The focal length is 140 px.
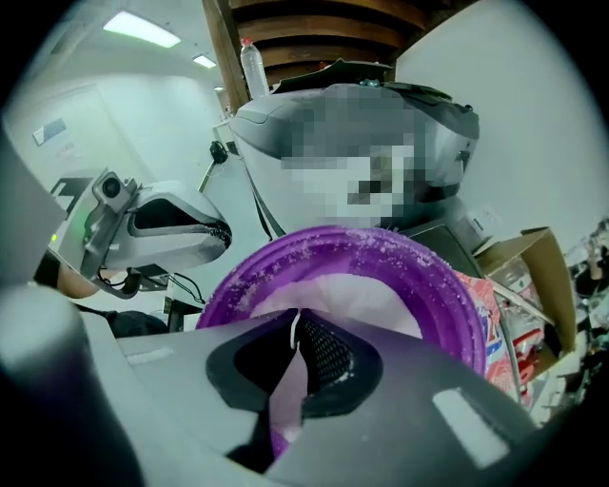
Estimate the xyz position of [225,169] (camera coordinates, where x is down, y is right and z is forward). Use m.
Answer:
(-1.529, -1.682, 2.780)

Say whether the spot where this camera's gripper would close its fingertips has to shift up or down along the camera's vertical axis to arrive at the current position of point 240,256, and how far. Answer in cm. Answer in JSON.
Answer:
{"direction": "down", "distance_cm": 12.2}

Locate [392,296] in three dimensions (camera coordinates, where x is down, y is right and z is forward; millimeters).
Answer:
(52, 82, 113)

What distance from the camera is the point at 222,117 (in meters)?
3.081

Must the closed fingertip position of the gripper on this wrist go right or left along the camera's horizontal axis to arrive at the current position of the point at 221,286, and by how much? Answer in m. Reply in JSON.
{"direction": "left", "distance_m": 0.041}

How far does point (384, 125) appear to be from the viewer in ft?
0.744

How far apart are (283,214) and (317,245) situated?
30.6cm

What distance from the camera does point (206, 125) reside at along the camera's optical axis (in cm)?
262.1

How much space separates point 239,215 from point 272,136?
5.592 ft

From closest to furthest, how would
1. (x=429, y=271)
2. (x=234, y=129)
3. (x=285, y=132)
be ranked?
1. (x=429, y=271)
2. (x=285, y=132)
3. (x=234, y=129)

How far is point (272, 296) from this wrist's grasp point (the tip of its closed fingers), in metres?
0.022

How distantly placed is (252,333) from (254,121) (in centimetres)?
36.3

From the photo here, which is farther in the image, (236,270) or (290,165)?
(290,165)

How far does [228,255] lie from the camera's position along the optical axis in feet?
4.674

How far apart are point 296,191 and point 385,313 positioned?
27.1cm

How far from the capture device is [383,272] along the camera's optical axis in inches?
4.34

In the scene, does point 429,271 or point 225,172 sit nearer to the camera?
point 429,271

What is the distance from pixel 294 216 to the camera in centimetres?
36.7

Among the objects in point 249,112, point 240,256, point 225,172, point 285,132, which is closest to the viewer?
point 285,132

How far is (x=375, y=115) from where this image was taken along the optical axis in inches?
8.21

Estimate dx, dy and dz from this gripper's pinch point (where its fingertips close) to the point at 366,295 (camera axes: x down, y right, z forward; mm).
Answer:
(0, 68, 18)

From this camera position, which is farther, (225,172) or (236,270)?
(225,172)

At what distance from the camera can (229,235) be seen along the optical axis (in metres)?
0.096

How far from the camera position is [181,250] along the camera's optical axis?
0.075 meters

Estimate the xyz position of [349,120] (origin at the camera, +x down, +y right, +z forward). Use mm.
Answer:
(-209, 83, 204)

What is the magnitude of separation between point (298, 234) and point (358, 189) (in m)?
0.284

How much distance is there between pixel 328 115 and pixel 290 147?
8.6 centimetres
